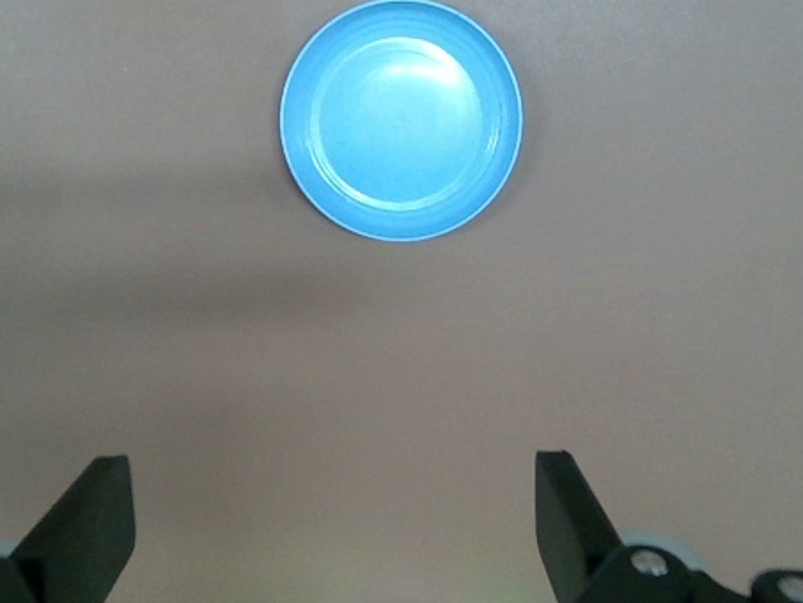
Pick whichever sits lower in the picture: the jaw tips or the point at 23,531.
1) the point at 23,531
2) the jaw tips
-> 1
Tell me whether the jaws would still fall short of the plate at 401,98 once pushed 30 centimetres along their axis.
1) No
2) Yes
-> 2
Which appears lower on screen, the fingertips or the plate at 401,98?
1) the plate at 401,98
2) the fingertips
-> 2
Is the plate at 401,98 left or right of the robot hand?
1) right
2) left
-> 1
